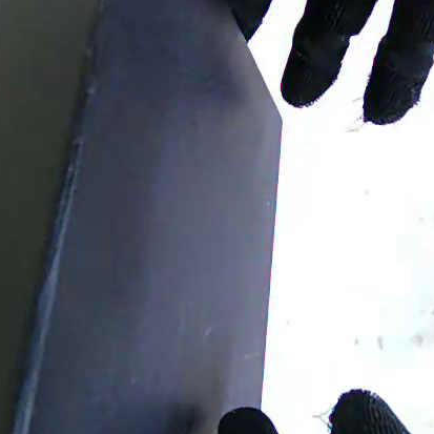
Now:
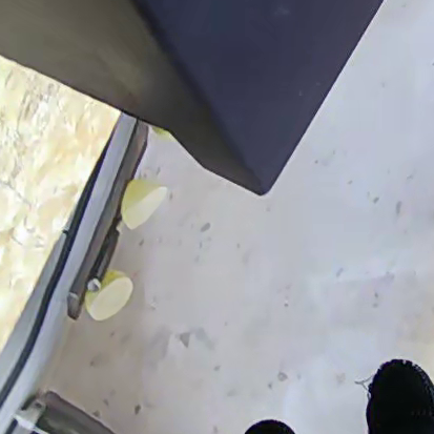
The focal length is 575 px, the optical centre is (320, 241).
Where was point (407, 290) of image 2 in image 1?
[414, 425]
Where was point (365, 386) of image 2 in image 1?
out of view
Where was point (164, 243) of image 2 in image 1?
out of view
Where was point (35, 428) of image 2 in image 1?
out of view
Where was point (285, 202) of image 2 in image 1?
[270, 374]
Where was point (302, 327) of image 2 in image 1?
out of view
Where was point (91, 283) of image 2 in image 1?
out of view
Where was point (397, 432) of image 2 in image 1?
on the gripper
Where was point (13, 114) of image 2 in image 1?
out of view
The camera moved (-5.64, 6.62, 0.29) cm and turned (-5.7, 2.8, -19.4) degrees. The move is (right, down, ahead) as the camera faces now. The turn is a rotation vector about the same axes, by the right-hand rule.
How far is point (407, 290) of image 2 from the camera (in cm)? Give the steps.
In image 1: (414, 425)
Lens distortion: small
Corrected for the turn = (414, 425) rotated by (5.7, -2.8, 19.4) degrees = (329, 379)
Disparity in y = 379 − 290 = 89 px
Pixels from centre = 379 − 241 = 138 px
Depth = (focal length × move down − pixels from centre × move ahead) / disparity = (575 × 6.62 − 138 × 0.29) / 89 = (3806.5 − 40.02) / 89 = 3766.48 / 89 = 42.3 cm
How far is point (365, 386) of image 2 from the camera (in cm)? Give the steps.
In image 1: out of view, so can't triangulate
Estimated depth ≈ 41.4 cm
